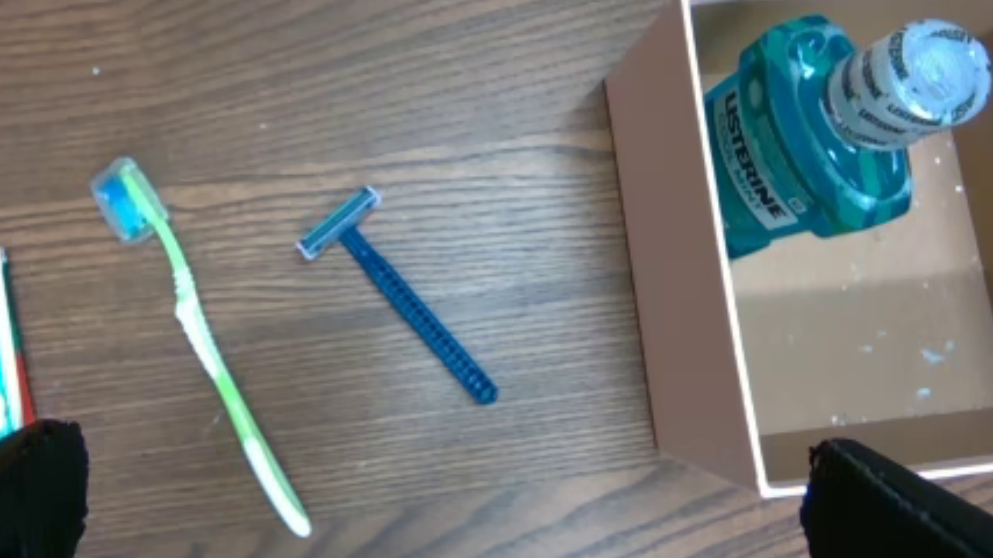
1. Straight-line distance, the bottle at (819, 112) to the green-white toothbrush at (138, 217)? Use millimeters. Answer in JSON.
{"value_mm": 284}
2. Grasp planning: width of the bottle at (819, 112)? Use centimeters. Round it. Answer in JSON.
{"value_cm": 9}
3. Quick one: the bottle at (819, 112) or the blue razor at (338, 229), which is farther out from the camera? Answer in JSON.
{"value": "blue razor"}
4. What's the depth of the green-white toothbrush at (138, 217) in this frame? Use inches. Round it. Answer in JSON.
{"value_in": 14}
